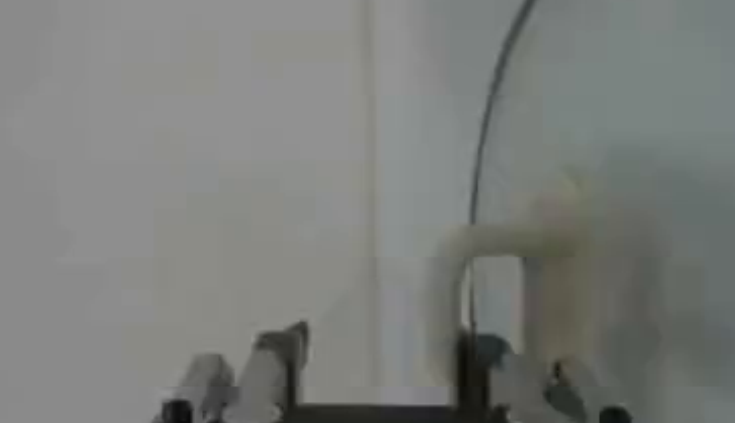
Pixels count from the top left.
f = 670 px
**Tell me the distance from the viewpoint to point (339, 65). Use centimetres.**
Approximately 58.2 cm

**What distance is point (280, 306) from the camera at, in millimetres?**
Approximately 608 mm

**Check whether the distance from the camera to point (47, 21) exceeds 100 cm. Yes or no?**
No

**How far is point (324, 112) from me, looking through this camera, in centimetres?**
Approximately 58.6 cm

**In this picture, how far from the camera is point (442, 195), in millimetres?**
Approximately 435 mm

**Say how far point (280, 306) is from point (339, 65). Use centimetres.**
Approximately 22.2 cm

